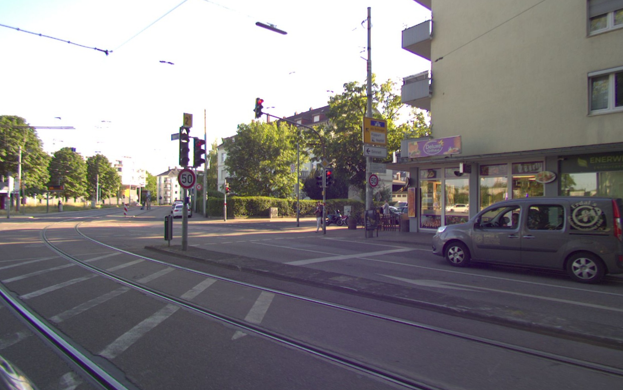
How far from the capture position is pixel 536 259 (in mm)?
8179

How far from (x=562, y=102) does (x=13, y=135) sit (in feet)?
211

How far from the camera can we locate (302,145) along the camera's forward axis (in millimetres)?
29069

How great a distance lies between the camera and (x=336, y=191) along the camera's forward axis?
49.4m

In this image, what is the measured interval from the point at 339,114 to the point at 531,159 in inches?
500

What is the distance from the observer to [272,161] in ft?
130

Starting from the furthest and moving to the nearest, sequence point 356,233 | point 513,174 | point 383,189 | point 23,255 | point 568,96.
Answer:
point 383,189 → point 356,233 → point 513,174 → point 568,96 → point 23,255

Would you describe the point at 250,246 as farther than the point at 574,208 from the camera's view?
Yes

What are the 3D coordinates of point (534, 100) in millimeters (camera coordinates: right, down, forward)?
(8598, -3538, 14387)

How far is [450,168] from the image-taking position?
1720 cm

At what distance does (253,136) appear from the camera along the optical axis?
39.4 m

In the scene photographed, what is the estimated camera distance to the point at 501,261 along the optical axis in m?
8.74

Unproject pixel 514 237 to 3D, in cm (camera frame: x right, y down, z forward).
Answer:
(460, 94, 846)

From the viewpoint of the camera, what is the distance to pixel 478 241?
897 cm

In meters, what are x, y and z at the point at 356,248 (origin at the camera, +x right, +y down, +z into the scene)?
(1.54, 1.77, 12.75)

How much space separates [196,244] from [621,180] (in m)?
15.1

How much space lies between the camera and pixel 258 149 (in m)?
39.3

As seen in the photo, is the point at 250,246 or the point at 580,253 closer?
the point at 580,253

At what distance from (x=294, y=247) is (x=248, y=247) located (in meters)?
1.56

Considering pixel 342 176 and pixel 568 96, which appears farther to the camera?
pixel 342 176

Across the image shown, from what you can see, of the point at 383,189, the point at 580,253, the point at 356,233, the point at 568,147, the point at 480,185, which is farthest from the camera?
the point at 383,189

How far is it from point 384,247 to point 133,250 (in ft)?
27.3

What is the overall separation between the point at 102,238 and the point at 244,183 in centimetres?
2500
